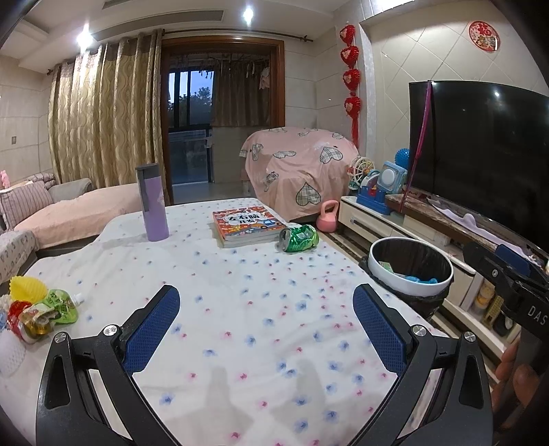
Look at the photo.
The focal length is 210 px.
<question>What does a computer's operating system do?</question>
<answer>An operating system manages the computer's hardware and lets other programs run on it.</answer>
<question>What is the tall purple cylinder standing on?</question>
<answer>The tall purple cylinder is standing on the table with the white patterned cloth.</answer>
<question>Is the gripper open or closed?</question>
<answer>The gripper is open.</answer>
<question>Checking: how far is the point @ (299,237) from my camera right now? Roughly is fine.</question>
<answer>483 mm</answer>
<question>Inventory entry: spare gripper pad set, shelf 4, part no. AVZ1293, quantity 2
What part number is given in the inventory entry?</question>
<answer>The part number is AVZ1293.</answer>
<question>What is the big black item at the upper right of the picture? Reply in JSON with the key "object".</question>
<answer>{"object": "television"}</answer>
